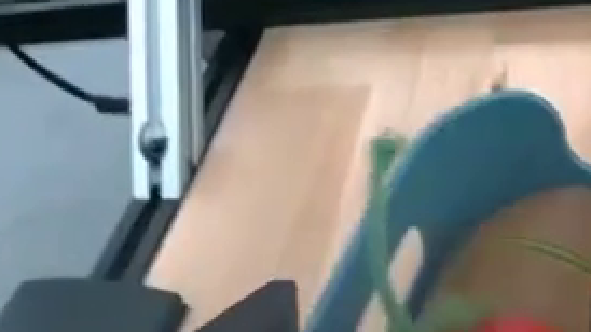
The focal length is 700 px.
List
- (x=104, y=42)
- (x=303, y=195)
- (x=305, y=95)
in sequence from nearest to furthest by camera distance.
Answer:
(x=303, y=195)
(x=305, y=95)
(x=104, y=42)

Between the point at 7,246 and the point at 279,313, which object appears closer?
the point at 279,313

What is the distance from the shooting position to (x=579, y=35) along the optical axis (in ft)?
0.869

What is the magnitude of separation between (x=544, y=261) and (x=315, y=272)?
9.5cm

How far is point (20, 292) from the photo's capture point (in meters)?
0.230

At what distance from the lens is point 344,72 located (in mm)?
287

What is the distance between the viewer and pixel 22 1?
37.7 cm

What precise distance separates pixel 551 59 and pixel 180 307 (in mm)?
162

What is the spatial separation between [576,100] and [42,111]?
1895 millimetres

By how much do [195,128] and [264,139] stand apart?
1.01 inches

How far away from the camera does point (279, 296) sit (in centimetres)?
9.8

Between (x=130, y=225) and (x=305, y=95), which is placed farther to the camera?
(x=305, y=95)

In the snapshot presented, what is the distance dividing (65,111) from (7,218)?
38.8 cm

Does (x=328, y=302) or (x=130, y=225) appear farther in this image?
(x=130, y=225)

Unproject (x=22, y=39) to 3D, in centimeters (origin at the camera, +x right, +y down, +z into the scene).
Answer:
(-13.5, -6.3, 37.3)

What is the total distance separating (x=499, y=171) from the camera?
0.505ft

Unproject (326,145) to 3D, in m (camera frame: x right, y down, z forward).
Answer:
(0.012, -0.007, 0.256)

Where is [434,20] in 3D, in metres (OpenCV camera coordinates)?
(0.061, -0.063, 0.299)

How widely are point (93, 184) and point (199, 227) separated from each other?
4.872ft

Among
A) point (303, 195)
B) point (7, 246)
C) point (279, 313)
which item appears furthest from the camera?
point (7, 246)

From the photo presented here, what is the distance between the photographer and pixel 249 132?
0.898 ft

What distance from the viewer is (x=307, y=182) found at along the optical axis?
24.4 centimetres

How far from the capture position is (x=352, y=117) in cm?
26.4
